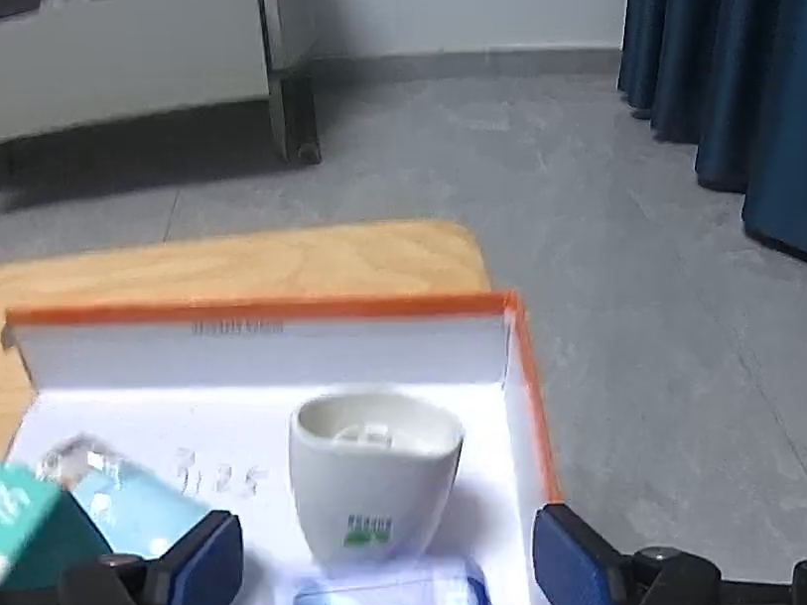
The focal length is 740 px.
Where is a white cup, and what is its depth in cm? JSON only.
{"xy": [371, 457], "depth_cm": 21.4}
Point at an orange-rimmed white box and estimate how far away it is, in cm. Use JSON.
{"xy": [195, 391], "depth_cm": 32.2}
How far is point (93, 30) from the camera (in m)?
1.001
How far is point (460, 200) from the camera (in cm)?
119.9
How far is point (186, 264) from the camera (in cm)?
41.2
